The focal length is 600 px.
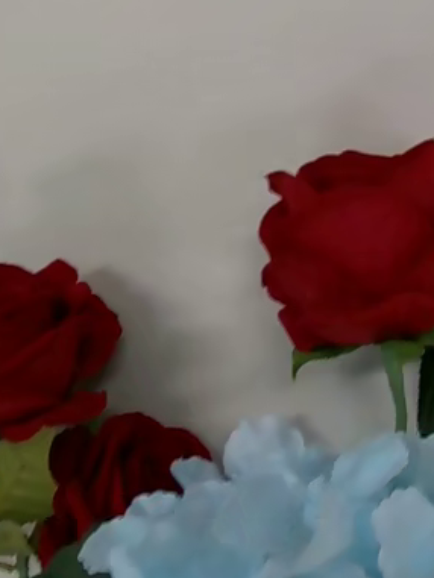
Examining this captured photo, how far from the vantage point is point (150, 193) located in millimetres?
270

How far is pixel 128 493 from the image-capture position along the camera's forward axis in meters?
0.234

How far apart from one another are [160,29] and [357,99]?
90 millimetres

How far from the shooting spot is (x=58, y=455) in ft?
0.807

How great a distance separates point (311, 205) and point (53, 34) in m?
0.167

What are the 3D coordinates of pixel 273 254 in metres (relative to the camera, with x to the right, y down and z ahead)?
(0.019, -0.011, 0.200)

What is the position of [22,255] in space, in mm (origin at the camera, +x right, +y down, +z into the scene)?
(-96, -16, 305)

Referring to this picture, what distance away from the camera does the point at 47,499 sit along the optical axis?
235mm

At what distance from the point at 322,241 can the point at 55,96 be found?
0.165 meters

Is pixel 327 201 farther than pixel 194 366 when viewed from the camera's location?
No

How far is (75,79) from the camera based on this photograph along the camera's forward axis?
0.278 m

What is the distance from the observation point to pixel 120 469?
0.792 ft

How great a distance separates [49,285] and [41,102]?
0.088 metres

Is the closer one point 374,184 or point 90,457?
point 374,184

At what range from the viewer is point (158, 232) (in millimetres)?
271

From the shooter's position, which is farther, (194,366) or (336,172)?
(194,366)

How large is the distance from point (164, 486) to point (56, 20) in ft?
0.688

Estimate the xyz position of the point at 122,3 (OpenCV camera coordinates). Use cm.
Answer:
(-4.0, -12.1, 26.4)

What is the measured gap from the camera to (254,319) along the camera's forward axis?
0.256m

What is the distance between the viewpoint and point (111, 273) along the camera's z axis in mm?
284

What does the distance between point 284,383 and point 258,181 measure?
0.281 feet
